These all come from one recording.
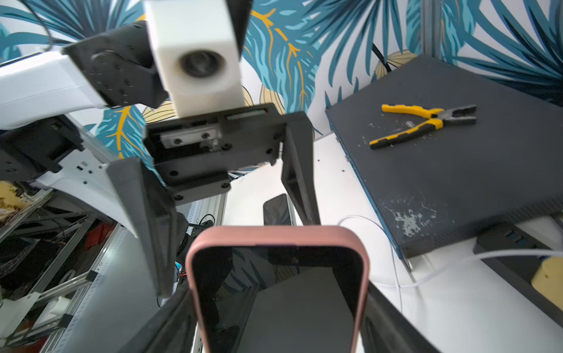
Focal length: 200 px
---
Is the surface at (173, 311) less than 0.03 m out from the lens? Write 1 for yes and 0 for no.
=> 0
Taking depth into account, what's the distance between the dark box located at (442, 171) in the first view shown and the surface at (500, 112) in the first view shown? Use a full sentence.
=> The straight-line distance between the dark box located at (442, 171) in the first view shown and the surface at (500, 112) in the first view shown is 0.139 m.
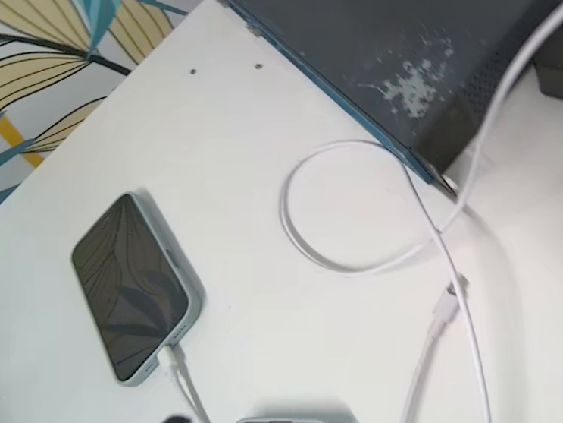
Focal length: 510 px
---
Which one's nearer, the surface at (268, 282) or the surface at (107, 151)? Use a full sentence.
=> Comparing how far the surface at (268, 282) and the surface at (107, 151) are from the camera, the nearer is the surface at (268, 282).
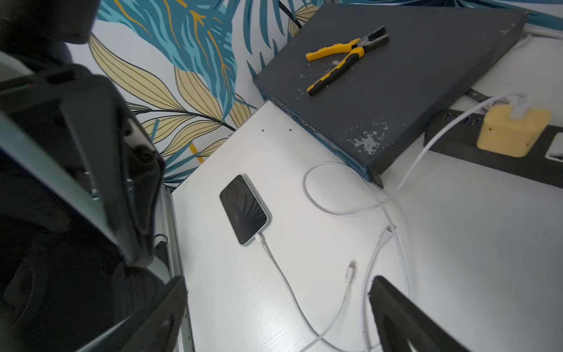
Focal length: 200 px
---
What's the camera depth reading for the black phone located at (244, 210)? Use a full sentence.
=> The distance between the lens and the black phone located at (244, 210) is 0.402 m.
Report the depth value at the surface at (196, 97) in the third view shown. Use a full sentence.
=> The surface at (196, 97) in the third view shown lies at roughly 0.556 m from the camera.
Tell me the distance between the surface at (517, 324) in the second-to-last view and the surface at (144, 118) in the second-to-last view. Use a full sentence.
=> Measured point to point, the surface at (517, 324) in the second-to-last view and the surface at (144, 118) in the second-to-last view are 0.406 m apart.
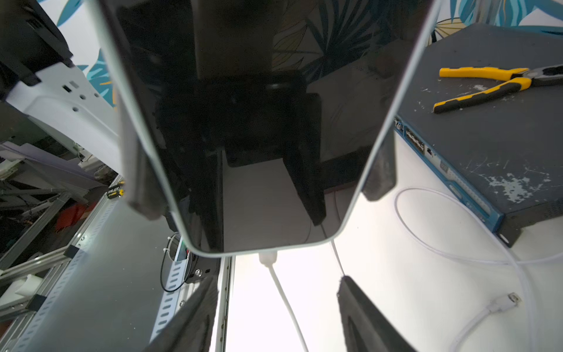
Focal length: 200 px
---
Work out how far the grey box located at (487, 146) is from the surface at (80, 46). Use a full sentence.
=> The Euclidean distance from the grey box located at (487, 146) to the surface at (80, 46) measures 0.846 m.
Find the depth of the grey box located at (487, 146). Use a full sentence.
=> The grey box located at (487, 146) appears at a camera distance of 0.288 m.
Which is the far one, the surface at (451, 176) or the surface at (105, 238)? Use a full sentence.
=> As for the surface at (451, 176) and the surface at (105, 238), the farther away is the surface at (105, 238).
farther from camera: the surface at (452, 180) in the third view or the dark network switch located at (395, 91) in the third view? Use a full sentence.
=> Depth comparison of the surface at (452, 180) in the third view and the dark network switch located at (395, 91) in the third view: the farther is the dark network switch located at (395, 91) in the third view.
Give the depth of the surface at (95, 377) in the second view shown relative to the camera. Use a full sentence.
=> In camera coordinates, the surface at (95, 377) in the second view shown has a depth of 0.425 m.
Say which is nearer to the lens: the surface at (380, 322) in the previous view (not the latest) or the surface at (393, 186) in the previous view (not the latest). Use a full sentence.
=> Looking at the surface at (380, 322) in the previous view (not the latest) and the surface at (393, 186) in the previous view (not the latest), the camera sits closer to the surface at (380, 322) in the previous view (not the latest).
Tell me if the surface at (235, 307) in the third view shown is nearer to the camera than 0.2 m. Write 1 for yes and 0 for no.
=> 0
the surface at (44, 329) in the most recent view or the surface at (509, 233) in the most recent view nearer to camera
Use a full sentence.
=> In the depth comparison of the surface at (44, 329) in the most recent view and the surface at (509, 233) in the most recent view, the closer one is the surface at (509, 233) in the most recent view.
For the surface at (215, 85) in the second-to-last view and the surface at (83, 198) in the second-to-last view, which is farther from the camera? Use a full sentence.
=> Of the pair the surface at (215, 85) in the second-to-last view and the surface at (83, 198) in the second-to-last view, the one farther out is the surface at (215, 85) in the second-to-last view.
